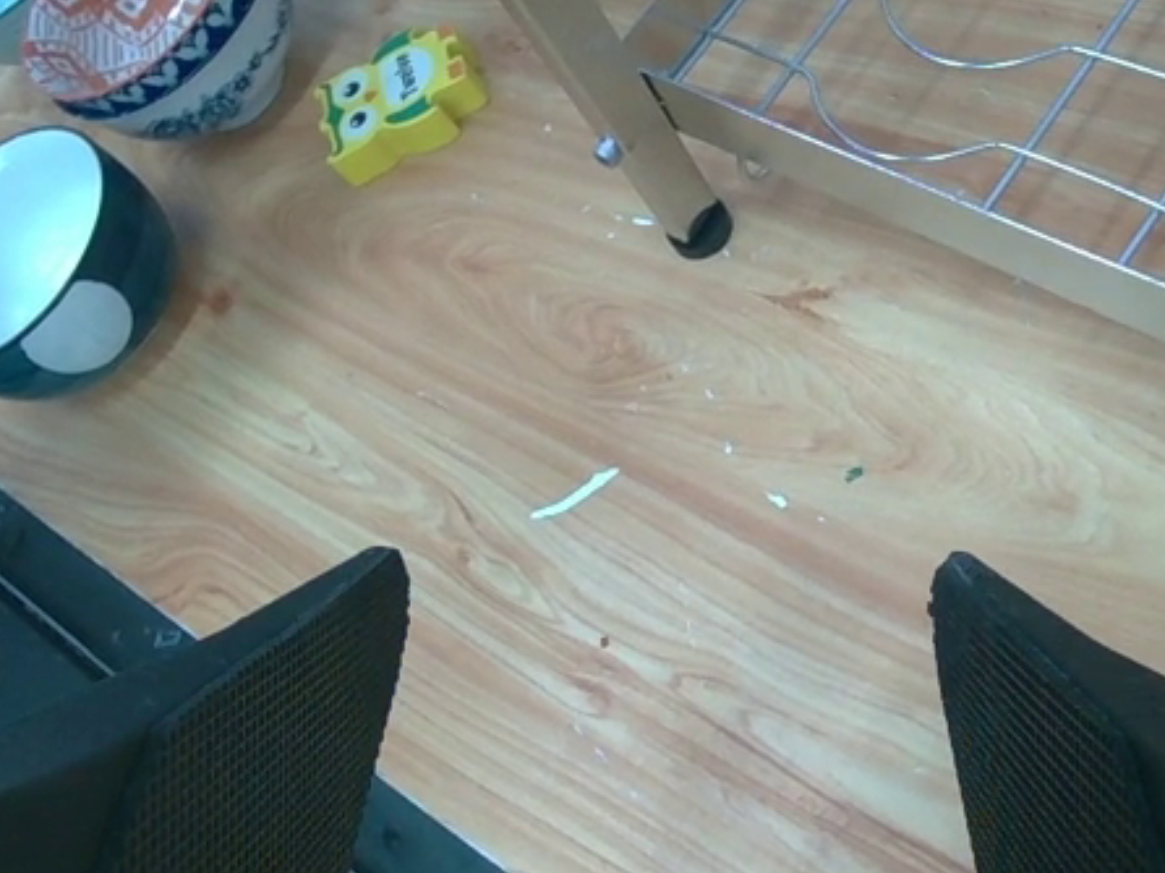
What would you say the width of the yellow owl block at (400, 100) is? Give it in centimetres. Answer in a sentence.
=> Edge to edge, the yellow owl block at (400, 100) spans 6.9 cm.
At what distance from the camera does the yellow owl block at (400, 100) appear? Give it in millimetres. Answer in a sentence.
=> From the lens, the yellow owl block at (400, 100) is about 462 mm away.
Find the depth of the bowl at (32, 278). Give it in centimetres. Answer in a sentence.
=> The range from the camera to the bowl at (32, 278) is 44.9 cm.
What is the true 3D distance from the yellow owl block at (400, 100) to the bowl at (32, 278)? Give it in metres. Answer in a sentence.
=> The distance separating the yellow owl block at (400, 100) and the bowl at (32, 278) is roughly 0.164 m.
